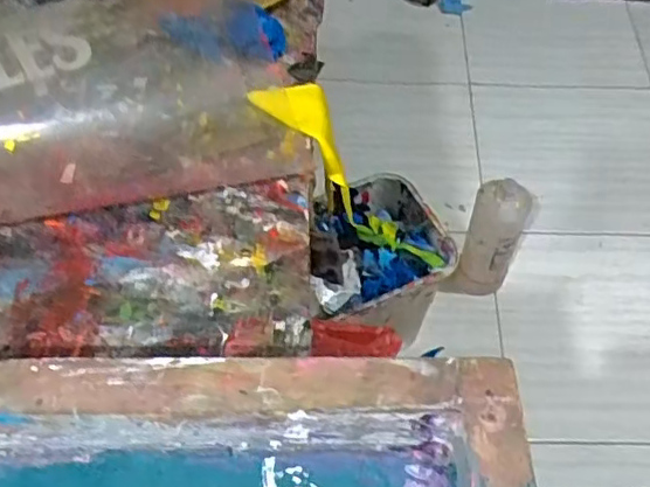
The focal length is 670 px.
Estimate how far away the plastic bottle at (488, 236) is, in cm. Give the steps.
Opposite edges: (512, 178), (476, 296)
Physical size ≈ 19.7 cm
Size in pixels = √((512 − 476)² + (296 − 178)²) = 123 px
Distance = focal length × physical size / size in pixels = 670 × 19.7 / 123 = 107.3 cm
